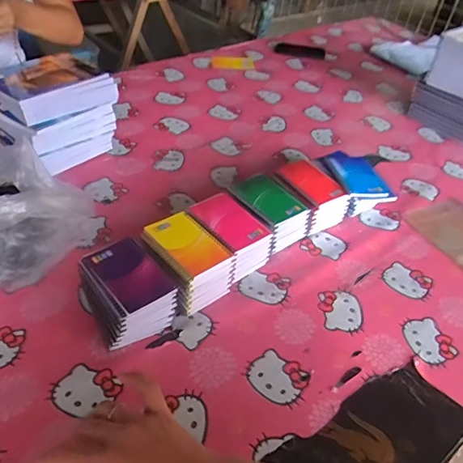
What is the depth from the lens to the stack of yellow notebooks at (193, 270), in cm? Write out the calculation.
Edges: (170, 216), (215, 301)
Physical span across the line of sight ~ 15.3 cm
Span in pixels = sqrt((215 - 170)**2 + (301 - 216)**2) = 96 px
Focal length ~ 460 px
Depth = focal length * physical span / span in pixels = 460 * 15.3 / 96 = 73.3 cm
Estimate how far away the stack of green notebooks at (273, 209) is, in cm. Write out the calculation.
Edges: (250, 176), (297, 241)
Physical span across the line of sight ~ 14.5 cm
Span in pixels = sqrt((297 - 250)**2 + (241 - 176)**2) = 80 px
Depth = focal length * physical span / span in pixels = 460 * 14.5 / 80 = 83.4 cm
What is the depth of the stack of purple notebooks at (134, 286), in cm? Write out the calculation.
Edges: (110, 244), (150, 336)
Physical span across the line of sight ~ 14.7 cm
Span in pixels = sqrt((150 - 110)**2 + (336 - 244)**2) = 100 px
Depth = focal length * physical span / span in pixels = 460 * 14.7 / 100 = 67.6 cm
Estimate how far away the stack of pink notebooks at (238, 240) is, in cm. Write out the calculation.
Edges: (213, 195), (259, 268)
Physical span across the line of sight ~ 14.8 cm
Span in pixels = sqrt((259 - 213)**2 + (268 - 195)**2) = 86 px
Depth = focal length * physical span / span in pixels = 460 * 14.8 / 86 = 79.2 cm
